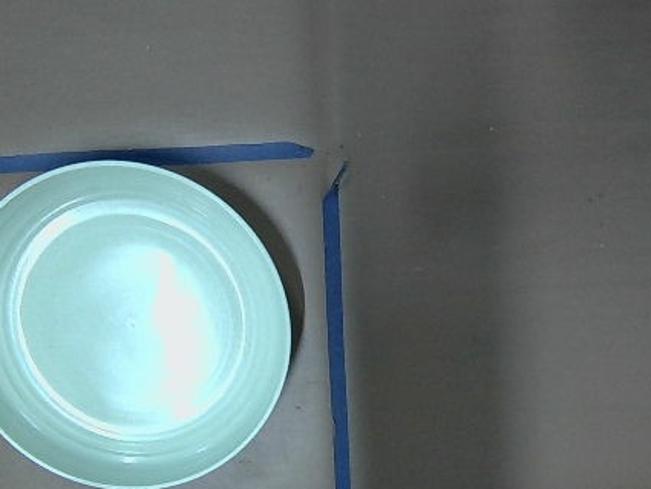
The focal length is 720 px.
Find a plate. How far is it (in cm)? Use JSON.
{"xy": [121, 318], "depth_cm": 43.3}
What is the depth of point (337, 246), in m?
0.430
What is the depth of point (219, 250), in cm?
42.0
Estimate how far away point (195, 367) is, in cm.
44.1
